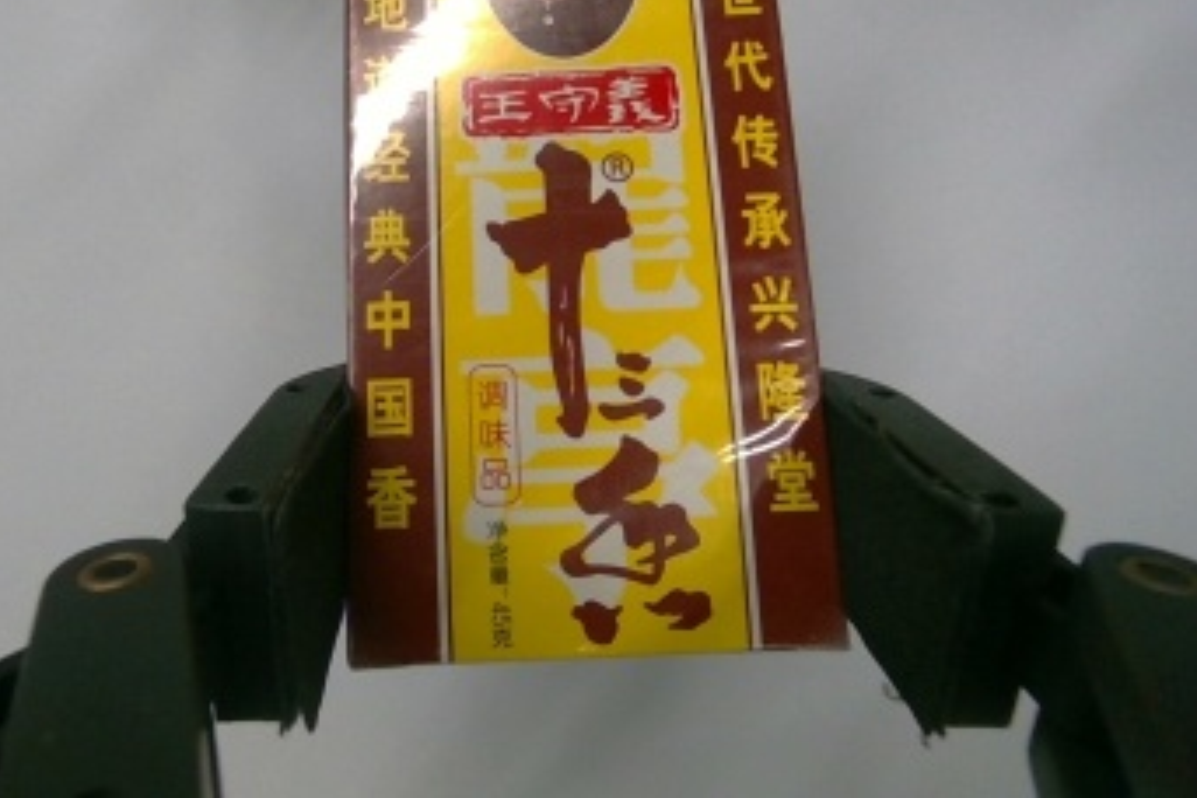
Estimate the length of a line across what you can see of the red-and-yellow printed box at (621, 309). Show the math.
Physical size ≈ 5.1 cm
Edges: (353, 311), (811, 309)
Apparent size = √((811 - 353)² + (311 - 309)²) = 458 px
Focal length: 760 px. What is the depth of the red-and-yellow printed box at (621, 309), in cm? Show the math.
Distance from the camera = focal length · physical size / apparent size = 760 · 5.1 / 458 = 8.5 cm
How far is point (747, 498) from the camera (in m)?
0.08
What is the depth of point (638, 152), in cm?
8.9
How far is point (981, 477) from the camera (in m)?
0.07
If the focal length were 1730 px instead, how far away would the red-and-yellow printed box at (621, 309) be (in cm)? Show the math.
Distance from the camera = focal length · physical size / apparent size = 1730 · 5.1 / 458 = 19.3 cm
